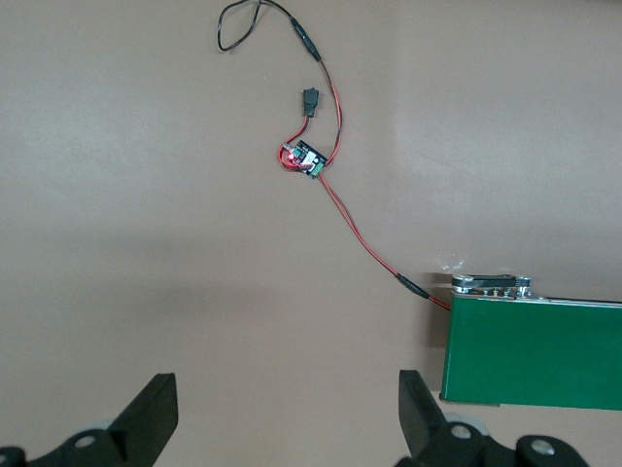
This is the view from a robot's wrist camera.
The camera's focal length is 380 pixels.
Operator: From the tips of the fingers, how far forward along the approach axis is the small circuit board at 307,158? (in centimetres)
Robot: Close to 39.1 cm.
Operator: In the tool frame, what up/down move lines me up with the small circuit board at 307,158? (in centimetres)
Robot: Shift 14.3 cm up.
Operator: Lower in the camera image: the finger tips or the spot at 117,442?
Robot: In the camera image, the spot at 117,442 appears lower than the finger tips.
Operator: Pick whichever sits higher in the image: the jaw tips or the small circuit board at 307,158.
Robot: The small circuit board at 307,158 is higher in the image.
